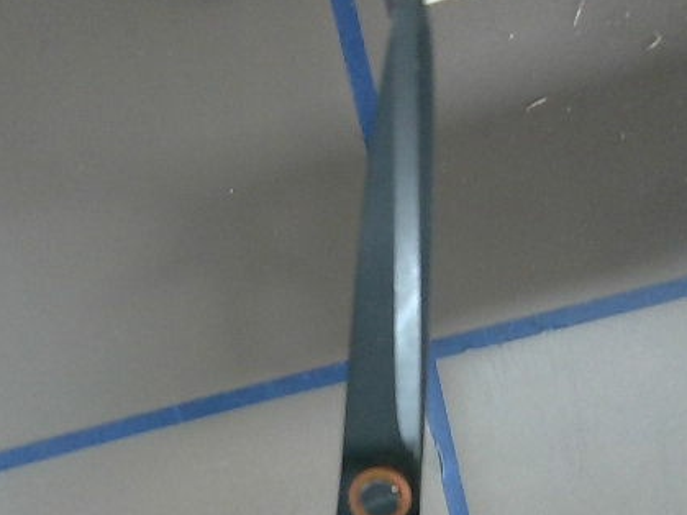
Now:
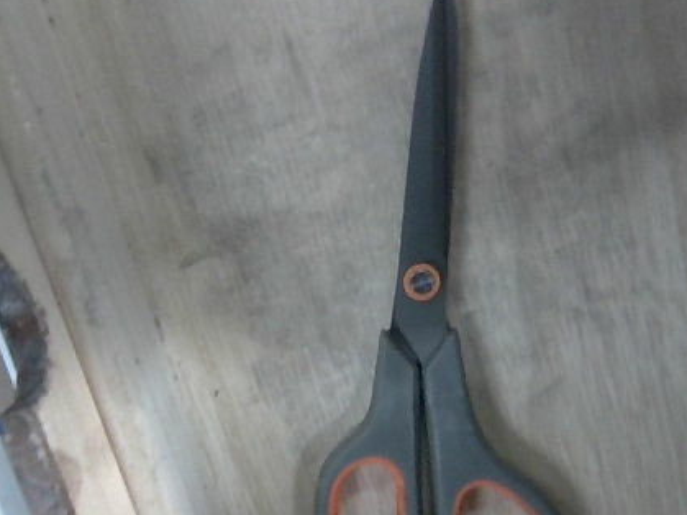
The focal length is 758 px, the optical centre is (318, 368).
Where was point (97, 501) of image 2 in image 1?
out of view
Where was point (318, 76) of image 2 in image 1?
out of view
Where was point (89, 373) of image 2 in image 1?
out of view
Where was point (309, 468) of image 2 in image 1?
out of view
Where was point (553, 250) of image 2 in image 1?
out of view
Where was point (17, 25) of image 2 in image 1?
out of view
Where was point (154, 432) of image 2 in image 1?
out of view
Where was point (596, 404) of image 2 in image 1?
out of view
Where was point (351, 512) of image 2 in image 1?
out of view
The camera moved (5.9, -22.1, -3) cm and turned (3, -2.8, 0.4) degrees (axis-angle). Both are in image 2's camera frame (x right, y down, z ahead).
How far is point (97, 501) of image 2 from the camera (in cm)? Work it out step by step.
In image 1: out of view, so can't triangulate
Depth by eye ≈ 19.3 cm
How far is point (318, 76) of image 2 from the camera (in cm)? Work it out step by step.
In image 1: out of view, so can't triangulate
Depth by eye ≈ 22.1 cm
